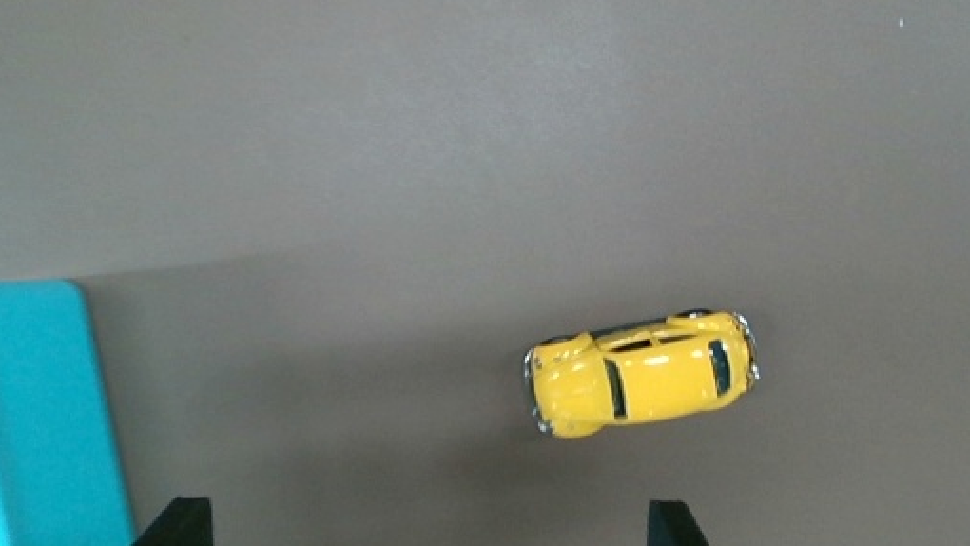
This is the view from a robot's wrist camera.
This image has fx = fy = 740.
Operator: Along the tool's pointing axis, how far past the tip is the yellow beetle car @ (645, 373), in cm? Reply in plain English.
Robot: Only counting the approach direction, the yellow beetle car @ (645, 373) is forward of the fingertip plane by 17.2 cm.
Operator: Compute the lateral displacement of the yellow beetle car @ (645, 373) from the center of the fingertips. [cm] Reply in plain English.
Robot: Centering the tool tip on the yellow beetle car @ (645, 373) calls for a sideways translation of 8.6 cm right.
